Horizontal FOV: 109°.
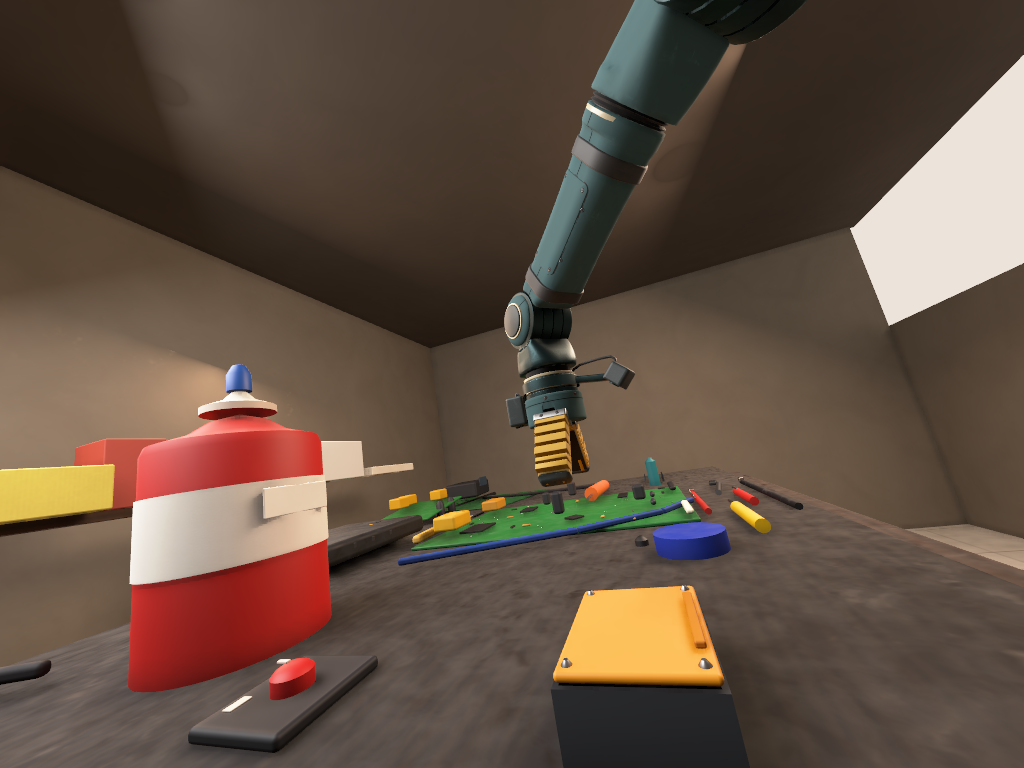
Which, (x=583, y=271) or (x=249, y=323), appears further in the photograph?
(x=249, y=323)

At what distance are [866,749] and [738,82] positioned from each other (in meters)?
2.359

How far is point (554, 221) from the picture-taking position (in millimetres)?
380

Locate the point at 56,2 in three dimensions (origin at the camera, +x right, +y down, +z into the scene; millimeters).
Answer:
(-1350, -1130, 1094)

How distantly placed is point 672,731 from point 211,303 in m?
2.830

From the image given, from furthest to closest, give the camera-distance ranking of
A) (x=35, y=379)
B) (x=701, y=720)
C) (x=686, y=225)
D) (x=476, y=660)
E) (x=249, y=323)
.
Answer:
(x=686, y=225) → (x=249, y=323) → (x=35, y=379) → (x=476, y=660) → (x=701, y=720)

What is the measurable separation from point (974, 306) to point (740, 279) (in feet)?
4.920

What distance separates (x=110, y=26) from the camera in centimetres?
116.7

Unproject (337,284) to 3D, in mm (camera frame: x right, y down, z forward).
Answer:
(-1340, -764, 2836)

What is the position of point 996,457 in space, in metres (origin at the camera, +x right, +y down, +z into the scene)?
(3.184, 0.483, 2.428)

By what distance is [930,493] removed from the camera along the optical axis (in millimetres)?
2875

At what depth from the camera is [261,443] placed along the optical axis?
2.124 ft

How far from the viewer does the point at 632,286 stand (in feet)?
12.433

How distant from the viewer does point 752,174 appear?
2.383 meters

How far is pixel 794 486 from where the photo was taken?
10.400 feet

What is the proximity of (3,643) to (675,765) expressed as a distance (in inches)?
88.14

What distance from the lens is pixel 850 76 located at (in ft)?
5.879

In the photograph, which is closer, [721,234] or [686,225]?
[686,225]

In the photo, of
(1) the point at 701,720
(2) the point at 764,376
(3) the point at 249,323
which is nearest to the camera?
(1) the point at 701,720

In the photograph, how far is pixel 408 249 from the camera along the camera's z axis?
2.553m

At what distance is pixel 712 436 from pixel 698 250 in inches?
66.53

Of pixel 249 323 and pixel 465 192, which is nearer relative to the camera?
pixel 465 192

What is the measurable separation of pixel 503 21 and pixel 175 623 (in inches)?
74.55
